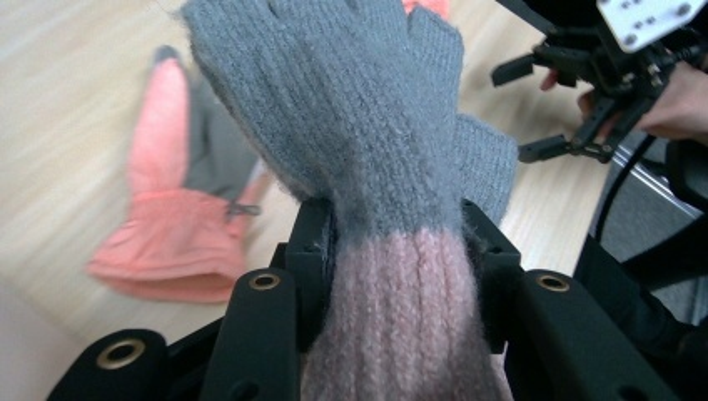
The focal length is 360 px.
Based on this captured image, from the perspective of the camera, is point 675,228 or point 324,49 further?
point 675,228

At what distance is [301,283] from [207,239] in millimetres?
184

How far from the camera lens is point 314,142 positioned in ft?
0.288

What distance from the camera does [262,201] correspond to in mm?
302

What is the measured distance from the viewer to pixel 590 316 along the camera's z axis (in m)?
0.061

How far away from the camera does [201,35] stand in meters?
0.088

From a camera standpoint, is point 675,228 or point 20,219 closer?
point 20,219

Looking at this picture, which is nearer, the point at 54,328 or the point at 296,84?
the point at 296,84

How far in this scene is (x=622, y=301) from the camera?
1.430ft

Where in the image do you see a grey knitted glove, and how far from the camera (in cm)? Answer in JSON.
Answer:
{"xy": [359, 142], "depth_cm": 8.1}

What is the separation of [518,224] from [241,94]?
1.070ft

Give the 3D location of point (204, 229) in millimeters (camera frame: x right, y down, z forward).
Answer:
(-100, 19, 241)

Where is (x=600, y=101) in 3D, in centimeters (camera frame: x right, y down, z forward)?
(20.1, -8.1, 29.3)

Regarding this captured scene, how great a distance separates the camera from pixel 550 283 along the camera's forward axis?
0.071 meters

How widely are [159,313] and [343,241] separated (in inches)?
9.10

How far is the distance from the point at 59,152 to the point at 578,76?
44.5cm

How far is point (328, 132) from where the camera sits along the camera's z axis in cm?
8.5

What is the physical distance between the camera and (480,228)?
8.3 cm
